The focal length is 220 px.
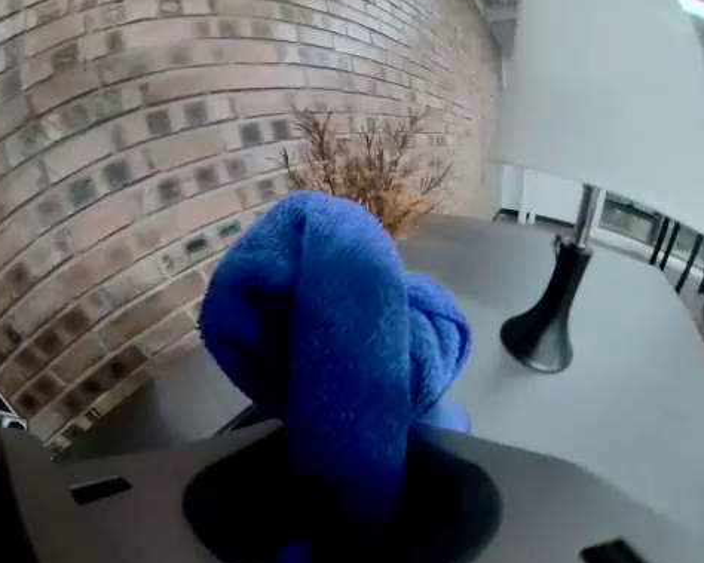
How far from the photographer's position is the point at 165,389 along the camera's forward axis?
241mm

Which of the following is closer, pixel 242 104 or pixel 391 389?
pixel 391 389

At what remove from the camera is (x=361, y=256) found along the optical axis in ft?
0.204

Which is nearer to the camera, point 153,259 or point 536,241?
point 153,259

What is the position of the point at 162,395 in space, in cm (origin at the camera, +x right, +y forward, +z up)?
(-27.0, 23.2, -15.8)

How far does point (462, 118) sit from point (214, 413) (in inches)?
69.70

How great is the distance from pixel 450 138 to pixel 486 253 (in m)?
1.033

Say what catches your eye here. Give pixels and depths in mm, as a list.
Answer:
- cloth (337,329): 56 mm

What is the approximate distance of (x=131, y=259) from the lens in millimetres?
294

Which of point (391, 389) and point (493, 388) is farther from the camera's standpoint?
point (493, 388)

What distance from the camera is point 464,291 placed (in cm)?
35.4

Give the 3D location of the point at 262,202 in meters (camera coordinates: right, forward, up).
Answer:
(-0.197, 0.469, 0.179)

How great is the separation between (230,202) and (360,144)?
1.434ft

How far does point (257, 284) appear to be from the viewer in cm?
6.2

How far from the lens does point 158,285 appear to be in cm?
34.0

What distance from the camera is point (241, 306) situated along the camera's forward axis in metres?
0.064

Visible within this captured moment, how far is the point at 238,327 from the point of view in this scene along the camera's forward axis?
0.210 feet

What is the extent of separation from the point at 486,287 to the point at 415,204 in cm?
21.1
